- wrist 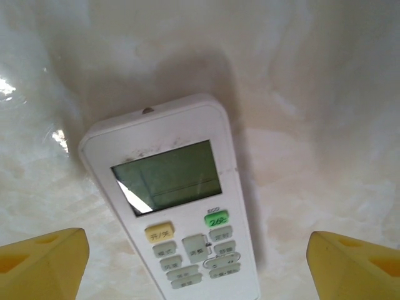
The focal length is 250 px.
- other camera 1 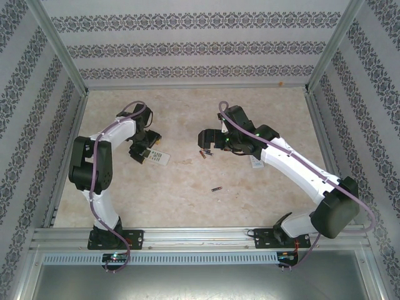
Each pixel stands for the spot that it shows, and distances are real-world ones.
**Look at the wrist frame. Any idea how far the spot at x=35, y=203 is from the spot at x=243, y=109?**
4.1 inches

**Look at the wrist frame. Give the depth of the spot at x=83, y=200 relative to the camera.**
4.5 inches

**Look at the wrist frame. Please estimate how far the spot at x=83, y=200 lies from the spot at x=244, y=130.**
3.2 inches

